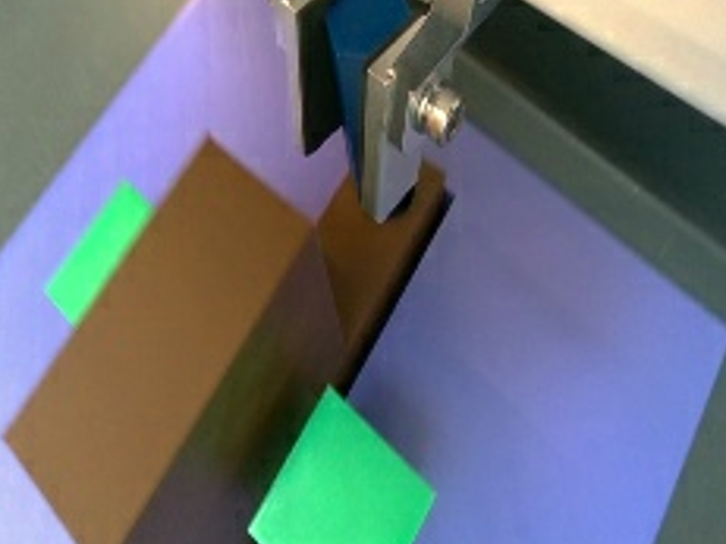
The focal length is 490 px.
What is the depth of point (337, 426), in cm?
11.2
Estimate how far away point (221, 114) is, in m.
0.199
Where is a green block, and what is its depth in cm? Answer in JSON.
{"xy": [344, 517], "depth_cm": 10.7}
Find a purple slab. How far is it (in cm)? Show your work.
Pixel: (551, 388)
Opposite edges: (364, 374), (669, 489)
Apparent size = √((669 - 364)² + (489 - 374)²) = 326 px
Physical size ≈ 10.1 cm
Depth = focal length × physical size / apparent size = 490 × 10.1 / 326 = 15.2 cm
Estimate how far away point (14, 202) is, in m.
0.252
